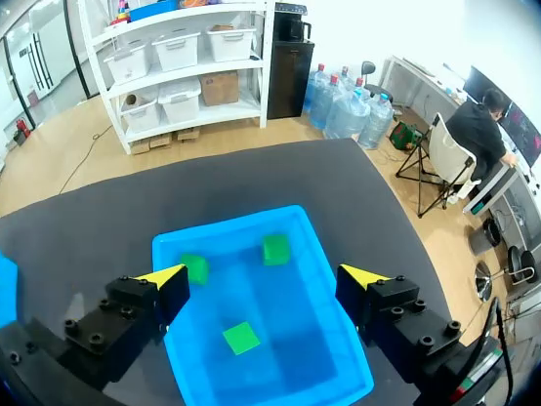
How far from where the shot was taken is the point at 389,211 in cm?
32.4

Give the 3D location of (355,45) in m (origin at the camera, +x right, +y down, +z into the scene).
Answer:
(0.793, -1.451, 1.371)

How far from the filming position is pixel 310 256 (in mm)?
214

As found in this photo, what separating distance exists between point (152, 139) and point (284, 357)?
1.636m

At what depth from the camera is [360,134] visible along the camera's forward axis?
143.5 cm

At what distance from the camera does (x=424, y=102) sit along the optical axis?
1.745 meters

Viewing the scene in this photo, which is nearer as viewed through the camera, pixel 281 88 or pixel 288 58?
pixel 288 58

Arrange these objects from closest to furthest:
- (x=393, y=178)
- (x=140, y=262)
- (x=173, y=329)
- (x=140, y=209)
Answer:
1. (x=173, y=329)
2. (x=140, y=262)
3. (x=140, y=209)
4. (x=393, y=178)

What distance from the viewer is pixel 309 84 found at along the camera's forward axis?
146.0cm

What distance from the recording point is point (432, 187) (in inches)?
53.18

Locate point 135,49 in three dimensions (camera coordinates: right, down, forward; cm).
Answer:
(-81.0, -90.9, 76.6)

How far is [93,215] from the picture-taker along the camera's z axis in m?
0.274

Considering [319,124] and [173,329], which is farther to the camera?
[319,124]

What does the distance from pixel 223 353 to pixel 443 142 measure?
1394mm

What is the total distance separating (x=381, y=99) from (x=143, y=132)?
1770mm

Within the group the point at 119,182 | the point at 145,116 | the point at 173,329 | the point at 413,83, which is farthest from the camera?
the point at 413,83

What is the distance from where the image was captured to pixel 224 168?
1.153 ft

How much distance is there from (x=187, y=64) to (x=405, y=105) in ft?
8.027

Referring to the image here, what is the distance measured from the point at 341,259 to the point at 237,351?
183mm

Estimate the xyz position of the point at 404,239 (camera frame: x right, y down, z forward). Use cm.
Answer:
(22.8, 6.4, 29.4)

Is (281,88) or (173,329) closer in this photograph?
(173,329)

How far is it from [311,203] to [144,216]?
0.270 meters

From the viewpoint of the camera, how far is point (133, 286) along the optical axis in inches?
2.92
